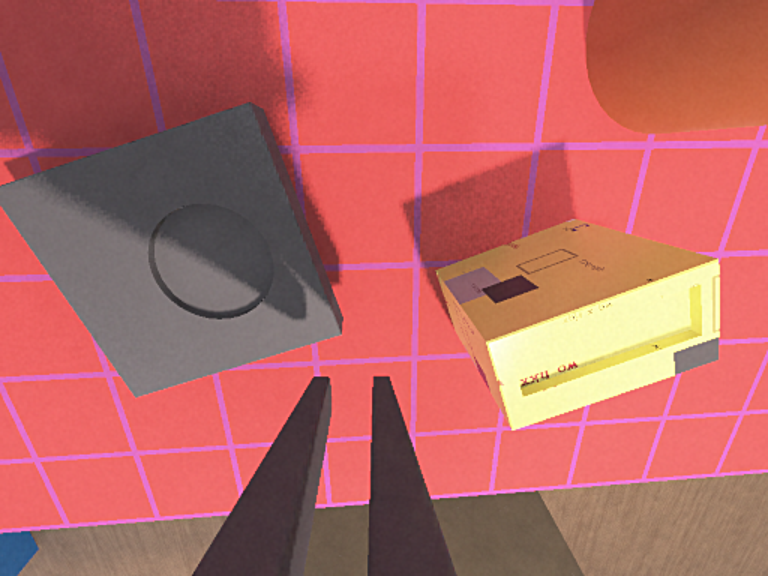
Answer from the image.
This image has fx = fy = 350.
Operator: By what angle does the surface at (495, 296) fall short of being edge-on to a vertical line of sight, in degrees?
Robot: around 0 deg
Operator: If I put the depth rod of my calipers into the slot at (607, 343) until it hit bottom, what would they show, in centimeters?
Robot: around 0.4 centimeters
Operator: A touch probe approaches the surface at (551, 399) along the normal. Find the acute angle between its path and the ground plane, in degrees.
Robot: around 90 deg
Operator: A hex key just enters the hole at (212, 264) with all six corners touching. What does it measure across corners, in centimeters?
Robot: around 4.5 centimeters
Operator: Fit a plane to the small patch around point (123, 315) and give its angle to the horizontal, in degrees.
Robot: around 0 deg
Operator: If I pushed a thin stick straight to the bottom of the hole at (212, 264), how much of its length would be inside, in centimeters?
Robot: around 0.4 centimeters
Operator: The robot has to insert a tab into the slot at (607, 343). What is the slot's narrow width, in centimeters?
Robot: around 1.7 centimeters
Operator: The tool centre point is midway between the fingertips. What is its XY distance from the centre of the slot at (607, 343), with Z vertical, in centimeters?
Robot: around 7.5 centimeters
